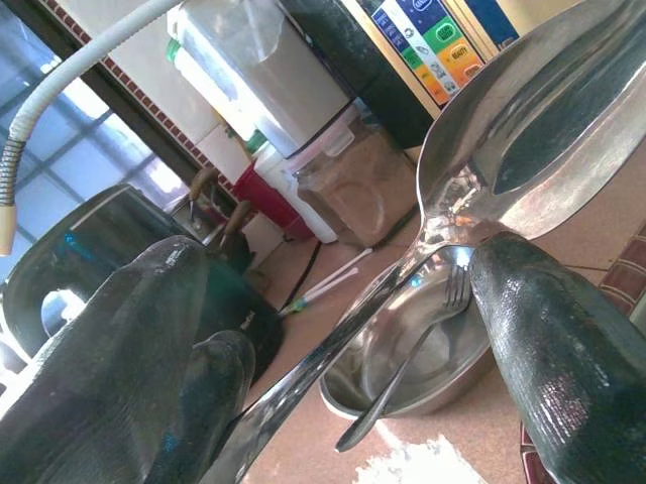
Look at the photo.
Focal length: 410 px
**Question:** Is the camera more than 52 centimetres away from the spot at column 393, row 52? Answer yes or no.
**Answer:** no

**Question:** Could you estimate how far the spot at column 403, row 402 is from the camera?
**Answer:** Approximately 24.8 centimetres.

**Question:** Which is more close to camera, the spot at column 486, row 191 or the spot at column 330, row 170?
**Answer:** The nearer one is the spot at column 486, row 191.

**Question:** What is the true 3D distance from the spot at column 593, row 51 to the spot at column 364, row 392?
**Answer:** Straight line: 25.1 centimetres.

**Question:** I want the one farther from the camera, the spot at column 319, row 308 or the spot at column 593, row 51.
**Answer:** Probably the spot at column 319, row 308.

